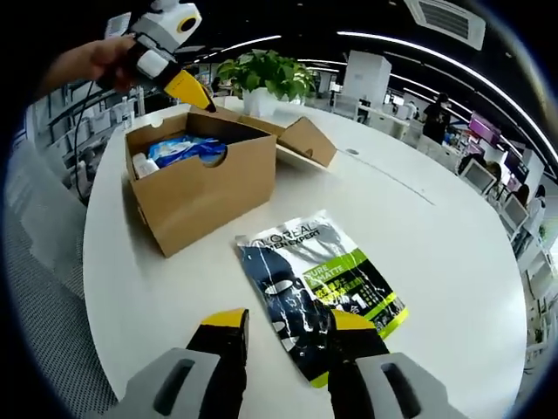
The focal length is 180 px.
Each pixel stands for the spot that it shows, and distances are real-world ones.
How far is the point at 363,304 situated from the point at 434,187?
1.514ft

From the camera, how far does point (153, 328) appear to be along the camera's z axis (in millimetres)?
106

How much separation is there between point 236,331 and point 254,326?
0.185 feet

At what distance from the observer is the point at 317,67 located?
4.311 meters

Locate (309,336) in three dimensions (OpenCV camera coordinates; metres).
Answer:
(0.018, 0.088, 0.126)

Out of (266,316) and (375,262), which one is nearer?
(266,316)

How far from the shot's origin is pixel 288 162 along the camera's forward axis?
34.1 cm

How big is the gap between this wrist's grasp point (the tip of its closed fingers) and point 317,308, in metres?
0.028

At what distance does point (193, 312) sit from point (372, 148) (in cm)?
60.9

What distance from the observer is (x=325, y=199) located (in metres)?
0.263

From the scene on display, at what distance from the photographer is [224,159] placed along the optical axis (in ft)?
0.510

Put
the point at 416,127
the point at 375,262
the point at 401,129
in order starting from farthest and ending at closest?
the point at 401,129 > the point at 416,127 > the point at 375,262

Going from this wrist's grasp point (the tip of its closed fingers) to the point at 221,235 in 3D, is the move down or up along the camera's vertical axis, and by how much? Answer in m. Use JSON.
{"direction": "up", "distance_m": 0.043}

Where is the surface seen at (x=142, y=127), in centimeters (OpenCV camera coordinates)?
(-29.4, -19.7, 25.2)

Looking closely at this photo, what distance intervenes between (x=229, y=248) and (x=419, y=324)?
0.703ft

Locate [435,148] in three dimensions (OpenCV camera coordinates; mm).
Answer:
(2092, -1058, 1801)

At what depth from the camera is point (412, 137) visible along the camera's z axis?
7.033 feet

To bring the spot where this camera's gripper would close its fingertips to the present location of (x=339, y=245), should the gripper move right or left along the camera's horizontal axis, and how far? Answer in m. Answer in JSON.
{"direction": "right", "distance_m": 0.048}

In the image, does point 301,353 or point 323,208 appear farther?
point 323,208

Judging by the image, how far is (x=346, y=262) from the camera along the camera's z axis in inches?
7.17

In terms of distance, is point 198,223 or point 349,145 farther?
point 349,145

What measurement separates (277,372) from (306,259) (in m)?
0.110

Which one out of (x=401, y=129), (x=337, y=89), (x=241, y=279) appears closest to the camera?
(x=241, y=279)

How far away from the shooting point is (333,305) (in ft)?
0.486

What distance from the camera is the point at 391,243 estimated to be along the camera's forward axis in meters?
0.211

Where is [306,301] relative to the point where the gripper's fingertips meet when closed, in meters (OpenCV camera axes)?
(0.006, 0.011, 0.021)

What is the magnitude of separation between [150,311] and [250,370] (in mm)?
100
